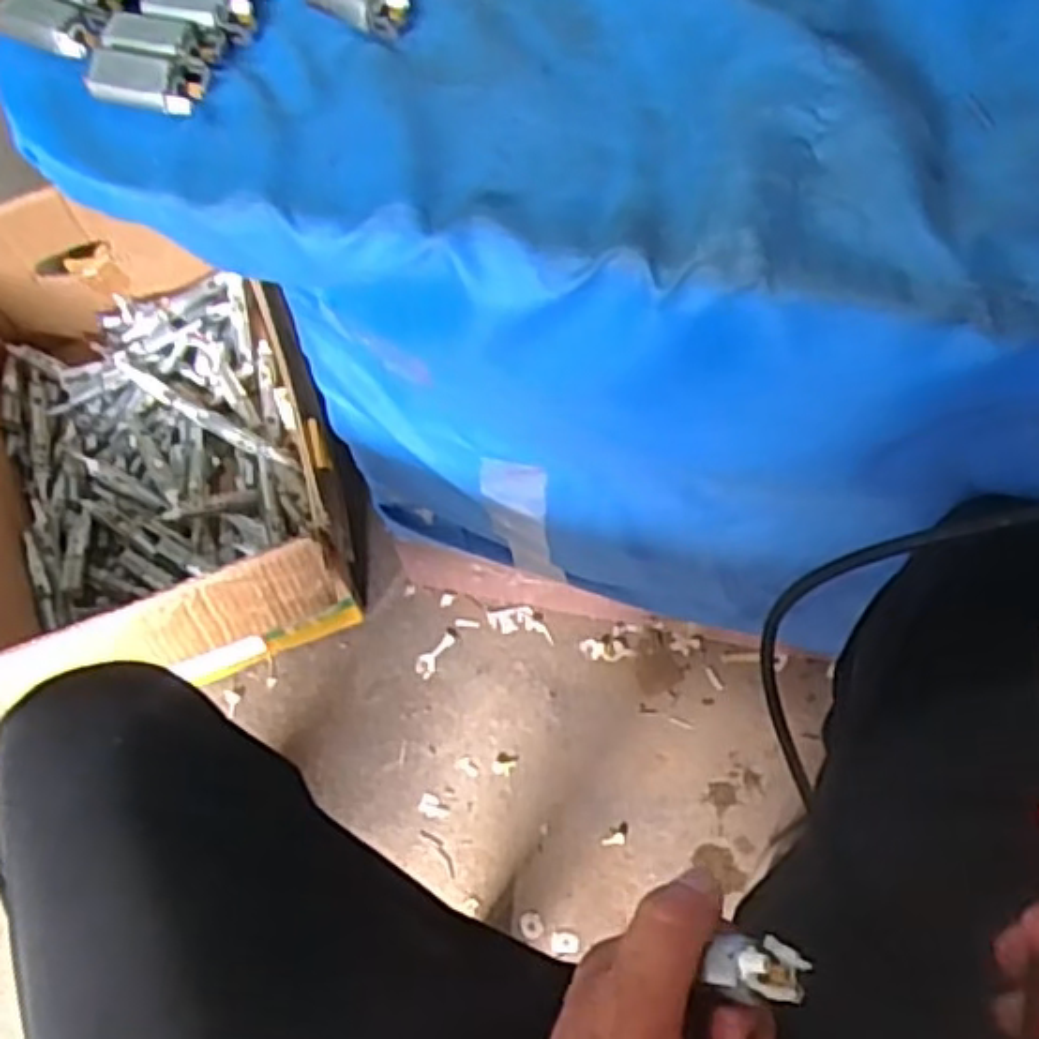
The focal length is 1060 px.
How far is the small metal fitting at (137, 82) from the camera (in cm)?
41.0
